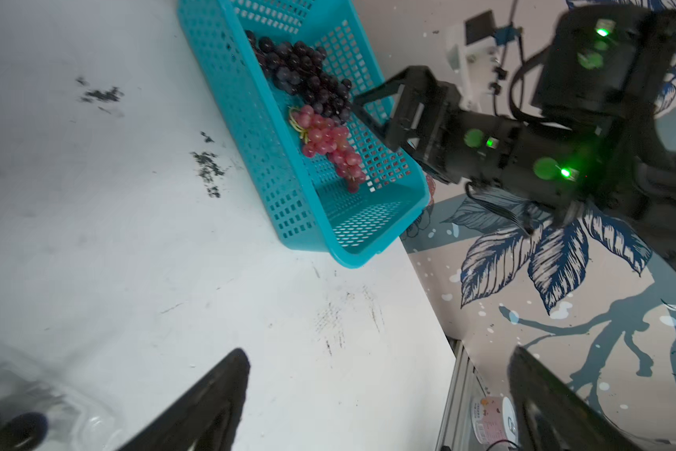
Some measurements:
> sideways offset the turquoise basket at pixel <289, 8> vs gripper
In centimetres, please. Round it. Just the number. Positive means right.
-13
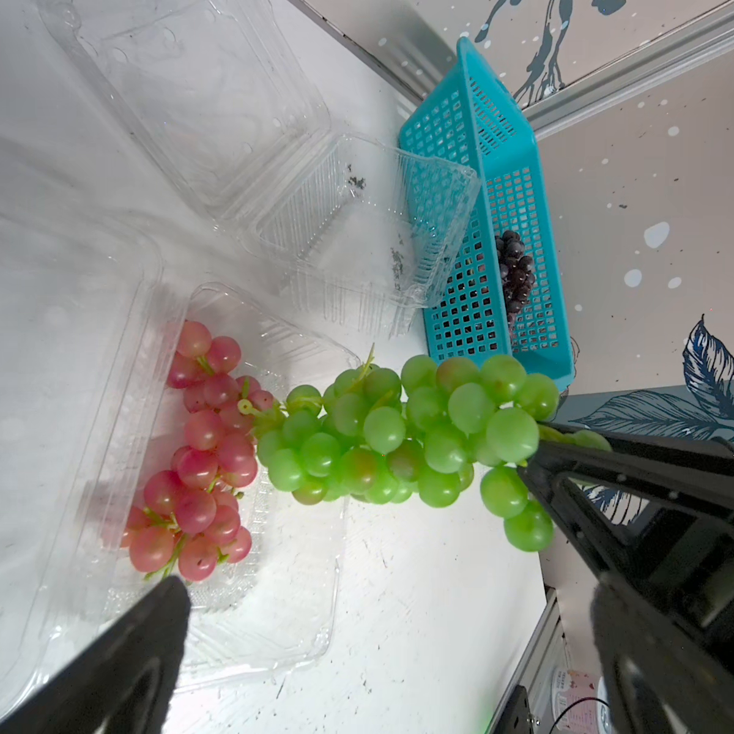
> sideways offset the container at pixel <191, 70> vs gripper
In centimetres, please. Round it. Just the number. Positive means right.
-13
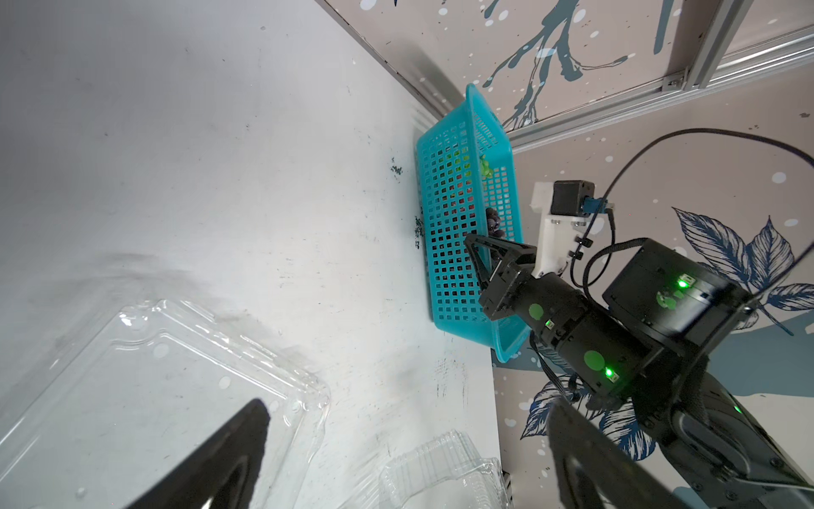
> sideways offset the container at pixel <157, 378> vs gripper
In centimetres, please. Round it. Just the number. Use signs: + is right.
-15
